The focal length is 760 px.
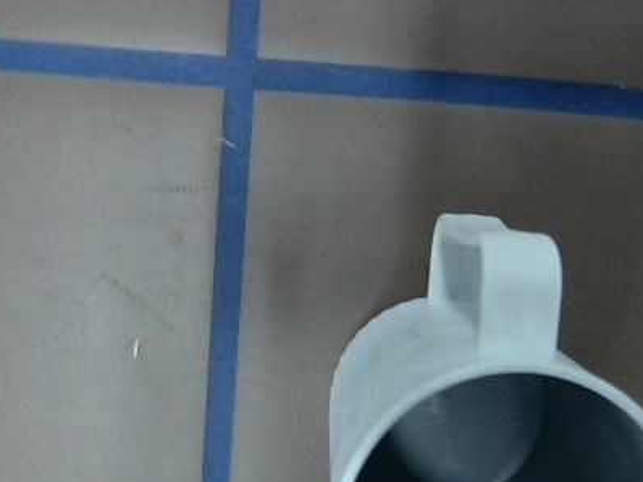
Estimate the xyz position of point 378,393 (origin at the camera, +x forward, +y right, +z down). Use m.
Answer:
(0.191, 0.015, 0.039)

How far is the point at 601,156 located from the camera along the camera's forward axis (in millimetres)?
256

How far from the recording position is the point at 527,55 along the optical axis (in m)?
0.251

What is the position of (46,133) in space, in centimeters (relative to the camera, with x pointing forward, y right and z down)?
(25.4, -9.3, -3.6)

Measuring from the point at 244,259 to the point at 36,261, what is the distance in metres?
0.073

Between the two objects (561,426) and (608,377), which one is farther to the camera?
(608,377)

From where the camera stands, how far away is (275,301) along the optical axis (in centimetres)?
26.4

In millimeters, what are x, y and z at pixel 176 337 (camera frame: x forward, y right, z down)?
(266, -51, 34)

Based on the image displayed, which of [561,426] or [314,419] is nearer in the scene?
[561,426]

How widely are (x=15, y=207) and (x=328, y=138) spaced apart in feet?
0.362

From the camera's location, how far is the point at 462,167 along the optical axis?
0.256 meters

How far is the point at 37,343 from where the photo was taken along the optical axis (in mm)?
266

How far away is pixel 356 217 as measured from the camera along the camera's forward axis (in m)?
0.259

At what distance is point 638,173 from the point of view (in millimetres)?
257

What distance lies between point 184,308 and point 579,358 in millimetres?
140

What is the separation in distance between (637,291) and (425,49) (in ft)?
0.363

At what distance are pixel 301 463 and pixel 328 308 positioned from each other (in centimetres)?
5.9

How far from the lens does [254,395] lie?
0.269m

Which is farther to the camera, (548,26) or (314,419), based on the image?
(314,419)

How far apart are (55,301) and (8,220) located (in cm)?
3.2

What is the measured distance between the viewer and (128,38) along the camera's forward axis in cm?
25.0
